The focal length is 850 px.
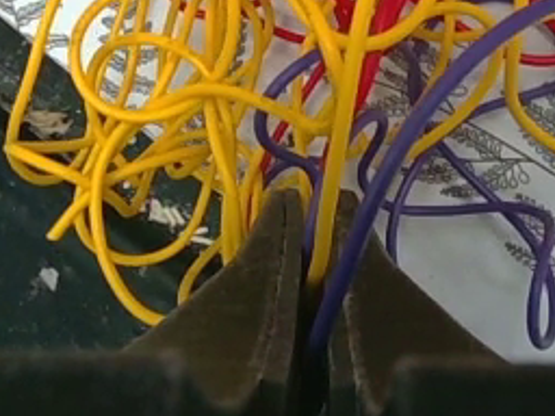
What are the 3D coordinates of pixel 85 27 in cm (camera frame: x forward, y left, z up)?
(17.6, 4.0, 3.8)

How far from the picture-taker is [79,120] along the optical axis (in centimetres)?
22.4

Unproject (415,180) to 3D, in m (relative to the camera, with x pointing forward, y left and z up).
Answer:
(0.172, -0.028, 0.006)

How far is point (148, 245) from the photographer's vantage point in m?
0.212

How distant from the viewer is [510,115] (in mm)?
162

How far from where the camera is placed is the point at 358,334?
0.086 meters

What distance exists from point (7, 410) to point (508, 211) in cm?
14.3

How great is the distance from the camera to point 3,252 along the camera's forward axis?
22.6 cm

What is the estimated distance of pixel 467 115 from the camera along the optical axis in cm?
16.3

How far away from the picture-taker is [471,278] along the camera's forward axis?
0.171 metres

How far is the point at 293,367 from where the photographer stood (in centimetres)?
8.0

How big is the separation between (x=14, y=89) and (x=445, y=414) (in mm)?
216

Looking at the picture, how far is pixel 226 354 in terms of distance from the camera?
0.267ft

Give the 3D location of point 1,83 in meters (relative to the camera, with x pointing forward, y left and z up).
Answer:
(0.232, 0.074, 0.034)
